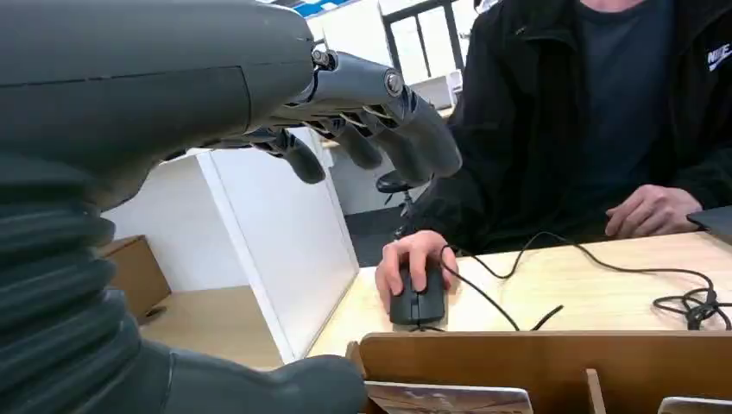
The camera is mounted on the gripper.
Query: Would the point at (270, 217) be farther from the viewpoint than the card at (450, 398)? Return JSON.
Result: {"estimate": true}
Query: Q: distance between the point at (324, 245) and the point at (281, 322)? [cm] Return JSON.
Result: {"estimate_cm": 12.6}
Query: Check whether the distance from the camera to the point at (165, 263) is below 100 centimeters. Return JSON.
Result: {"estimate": true}
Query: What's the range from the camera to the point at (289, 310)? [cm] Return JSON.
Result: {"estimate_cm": 40.2}
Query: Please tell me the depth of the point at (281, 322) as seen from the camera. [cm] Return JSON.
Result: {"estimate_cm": 38.8}
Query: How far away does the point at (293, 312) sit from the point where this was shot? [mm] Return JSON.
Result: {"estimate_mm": 408}
